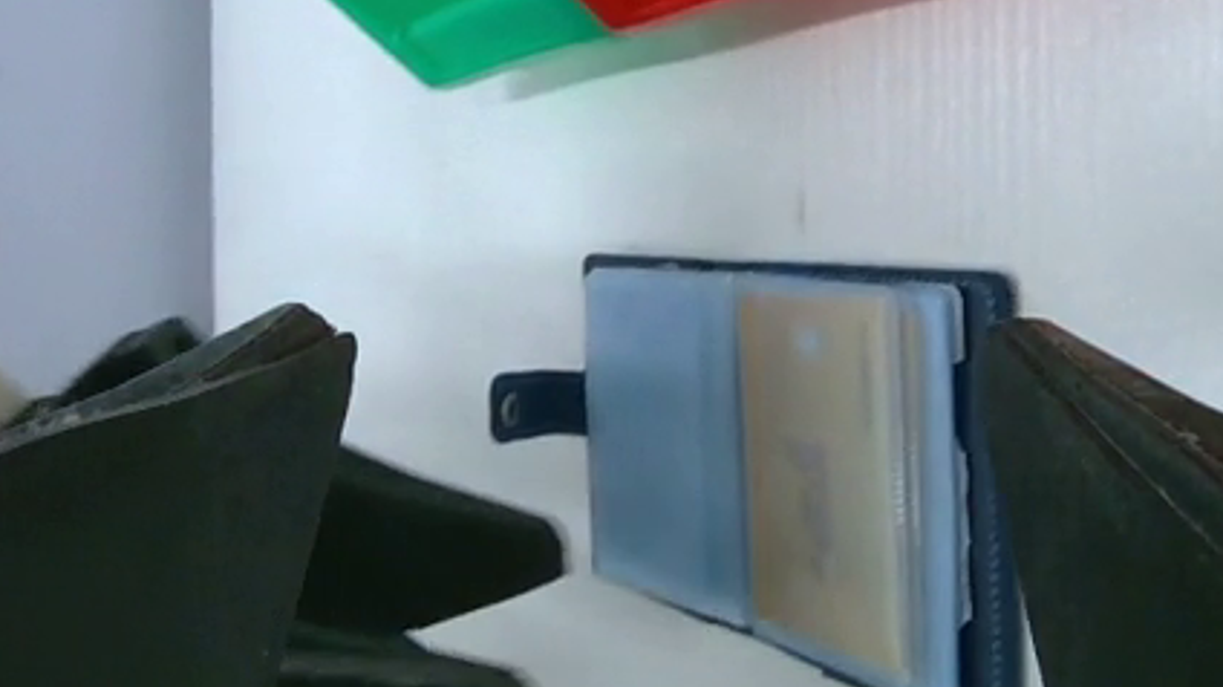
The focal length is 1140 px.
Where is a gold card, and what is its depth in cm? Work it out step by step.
Location: (820, 353)
Edges: (819, 296), (831, 651)
Size in pixels = √((831 − 819)² + (651 − 296)²) = 355 px
True size ≈ 8.5 cm
Distance = focal length × true size / size in pixels = 1140 × 8.5 / 355 = 27.3 cm
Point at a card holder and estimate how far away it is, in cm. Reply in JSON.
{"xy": [783, 417], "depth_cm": 28.4}
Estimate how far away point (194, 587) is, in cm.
10.1
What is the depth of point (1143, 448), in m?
0.10
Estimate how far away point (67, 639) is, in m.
0.08
